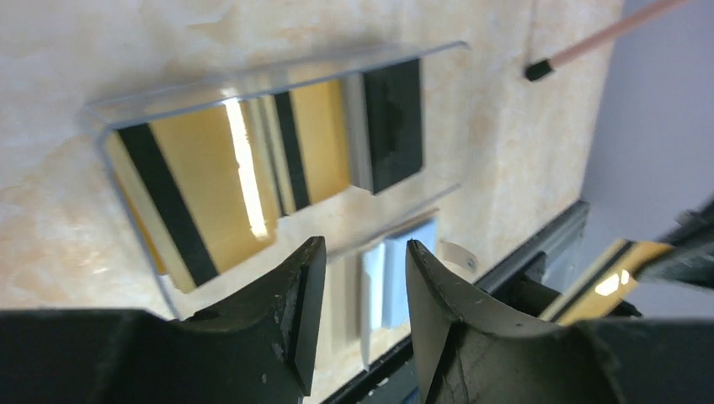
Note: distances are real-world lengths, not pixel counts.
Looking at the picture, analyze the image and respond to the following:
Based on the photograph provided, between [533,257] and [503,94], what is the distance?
1.043 feet

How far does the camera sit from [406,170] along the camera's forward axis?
0.261 meters

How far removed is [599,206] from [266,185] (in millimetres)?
754

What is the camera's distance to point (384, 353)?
14.76 inches

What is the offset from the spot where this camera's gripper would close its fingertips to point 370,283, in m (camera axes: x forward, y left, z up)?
(0.163, -0.007, -0.050)

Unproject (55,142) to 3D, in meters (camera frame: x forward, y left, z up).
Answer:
(0.149, 0.128, 0.025)

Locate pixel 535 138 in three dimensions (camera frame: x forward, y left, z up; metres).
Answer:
(0.474, -0.225, 0.083)

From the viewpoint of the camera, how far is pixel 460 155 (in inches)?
14.27

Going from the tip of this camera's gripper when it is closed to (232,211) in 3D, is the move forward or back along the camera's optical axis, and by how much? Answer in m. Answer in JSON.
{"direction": "forward", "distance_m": 0.031}

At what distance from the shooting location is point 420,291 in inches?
4.11

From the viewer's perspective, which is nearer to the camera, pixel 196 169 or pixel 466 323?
pixel 466 323

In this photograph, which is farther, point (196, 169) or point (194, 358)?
point (196, 169)

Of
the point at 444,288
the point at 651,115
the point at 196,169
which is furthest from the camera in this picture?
the point at 651,115

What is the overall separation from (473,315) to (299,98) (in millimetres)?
175

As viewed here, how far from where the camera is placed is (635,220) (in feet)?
2.257

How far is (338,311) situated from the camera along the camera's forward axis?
30.3 centimetres

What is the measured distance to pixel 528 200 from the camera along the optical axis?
0.517m

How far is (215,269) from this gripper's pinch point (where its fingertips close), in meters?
0.083

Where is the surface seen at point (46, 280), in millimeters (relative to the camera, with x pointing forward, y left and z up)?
(161, 142, -35)

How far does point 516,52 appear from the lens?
0.379m

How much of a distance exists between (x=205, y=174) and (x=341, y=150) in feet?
0.331

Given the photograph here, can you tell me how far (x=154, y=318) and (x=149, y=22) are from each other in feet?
0.558

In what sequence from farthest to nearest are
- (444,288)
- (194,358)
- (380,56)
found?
(380,56) > (444,288) > (194,358)

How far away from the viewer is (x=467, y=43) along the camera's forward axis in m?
0.318

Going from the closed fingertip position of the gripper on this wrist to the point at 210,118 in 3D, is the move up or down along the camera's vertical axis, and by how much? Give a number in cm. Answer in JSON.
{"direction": "up", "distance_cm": 5.6}

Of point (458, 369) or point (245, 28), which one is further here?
point (245, 28)

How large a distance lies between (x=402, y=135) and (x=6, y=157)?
20.0 cm
